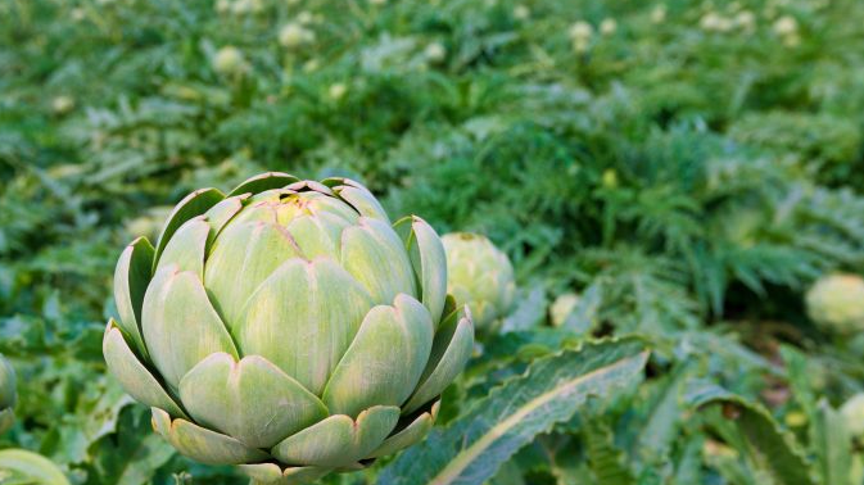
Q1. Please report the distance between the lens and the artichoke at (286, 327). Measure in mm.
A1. 308 mm

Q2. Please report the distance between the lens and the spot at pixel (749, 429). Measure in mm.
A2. 570 mm

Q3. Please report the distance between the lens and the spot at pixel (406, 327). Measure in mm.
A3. 309 mm

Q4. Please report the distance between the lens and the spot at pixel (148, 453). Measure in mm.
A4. 520 mm

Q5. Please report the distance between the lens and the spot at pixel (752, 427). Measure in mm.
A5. 568 mm

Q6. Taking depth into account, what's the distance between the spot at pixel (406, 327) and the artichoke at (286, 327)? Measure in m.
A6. 0.034 m

